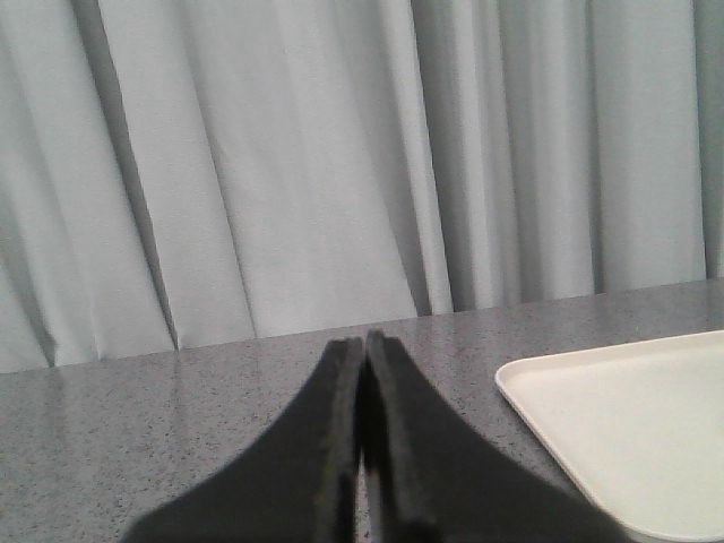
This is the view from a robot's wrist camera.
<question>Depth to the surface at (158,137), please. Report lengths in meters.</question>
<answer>0.584</answer>
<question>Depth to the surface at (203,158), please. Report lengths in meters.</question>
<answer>0.601</answer>
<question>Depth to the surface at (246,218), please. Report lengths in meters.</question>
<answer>0.635</answer>
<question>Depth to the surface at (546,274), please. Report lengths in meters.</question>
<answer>0.681</answer>
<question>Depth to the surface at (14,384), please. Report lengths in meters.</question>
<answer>0.590</answer>
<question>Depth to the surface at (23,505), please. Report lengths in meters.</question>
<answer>0.353</answer>
